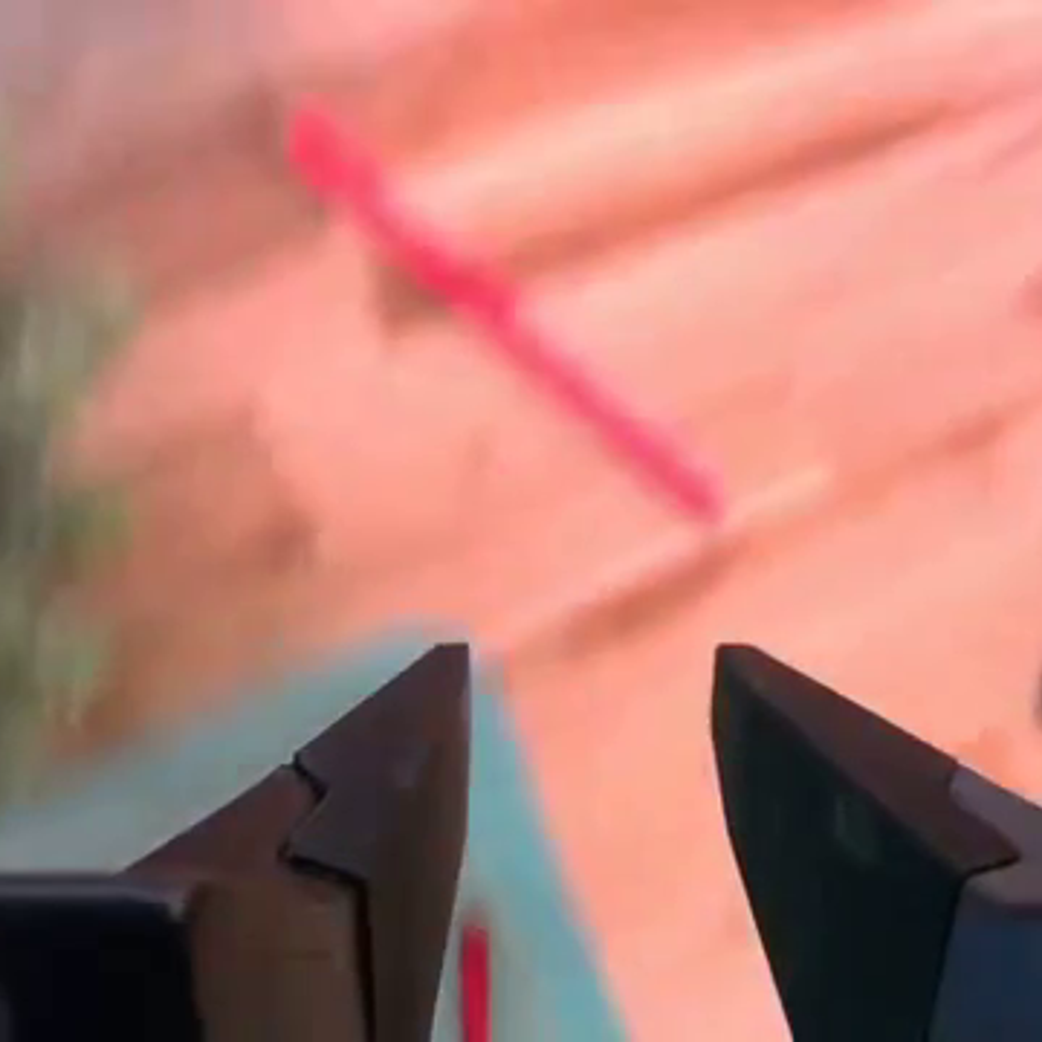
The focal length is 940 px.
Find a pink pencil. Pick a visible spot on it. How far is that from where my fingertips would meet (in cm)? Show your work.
Where the fingertips would meet: at (609, 694), depth ≈ 11.0 cm
Pink pencil: at (337, 169), depth ≈ 25.9 cm
Ahead = object depth - fingertip depth = 25.9 - 11.0 = 14.9 cm
Right of the fingertips ≈ -6.1 cm
Down from the fingertips ≈ -11.9 cm
Total distance = √(ahead² + right² + down²) = √(14.9² + (-6.1)² + (-11.9)²) = 20.0 cm
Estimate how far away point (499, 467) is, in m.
0.267
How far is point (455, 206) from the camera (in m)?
0.267
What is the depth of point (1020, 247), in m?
0.315
